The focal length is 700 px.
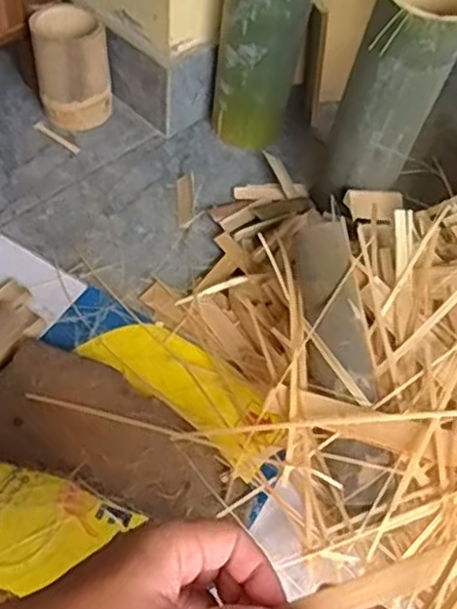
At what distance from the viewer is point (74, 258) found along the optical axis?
0.734 metres

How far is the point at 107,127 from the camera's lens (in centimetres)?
86.2

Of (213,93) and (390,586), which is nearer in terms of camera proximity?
(390,586)

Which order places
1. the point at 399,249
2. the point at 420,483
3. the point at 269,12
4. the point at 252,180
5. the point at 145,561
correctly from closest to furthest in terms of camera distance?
the point at 145,561
the point at 420,483
the point at 399,249
the point at 269,12
the point at 252,180

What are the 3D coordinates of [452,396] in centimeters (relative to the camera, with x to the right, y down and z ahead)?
(18.1, 7.3, 58.2)

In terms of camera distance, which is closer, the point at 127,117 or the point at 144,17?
the point at 144,17

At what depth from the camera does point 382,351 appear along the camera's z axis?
627 millimetres

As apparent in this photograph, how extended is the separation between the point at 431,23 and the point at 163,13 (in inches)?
12.46

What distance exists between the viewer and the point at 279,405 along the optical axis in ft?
1.953

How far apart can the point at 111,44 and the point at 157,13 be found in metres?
0.092

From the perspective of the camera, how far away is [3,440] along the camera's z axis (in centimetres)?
58.3

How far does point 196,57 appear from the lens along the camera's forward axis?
2.630 feet

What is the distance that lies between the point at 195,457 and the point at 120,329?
157mm

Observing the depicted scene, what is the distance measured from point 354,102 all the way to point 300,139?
8.84 inches

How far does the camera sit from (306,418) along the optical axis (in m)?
0.589

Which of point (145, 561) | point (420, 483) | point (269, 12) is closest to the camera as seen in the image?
point (145, 561)

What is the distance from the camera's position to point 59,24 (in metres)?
0.787

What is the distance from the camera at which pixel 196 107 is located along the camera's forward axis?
856mm

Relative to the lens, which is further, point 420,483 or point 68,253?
point 68,253

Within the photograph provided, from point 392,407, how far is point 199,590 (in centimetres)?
26.5

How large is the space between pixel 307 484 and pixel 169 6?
51.6 cm

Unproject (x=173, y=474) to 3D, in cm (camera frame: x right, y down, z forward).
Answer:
(-4.4, 13.6, 57.7)

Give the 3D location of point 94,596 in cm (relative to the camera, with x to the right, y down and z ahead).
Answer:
(-6.0, 13.0, 32.1)
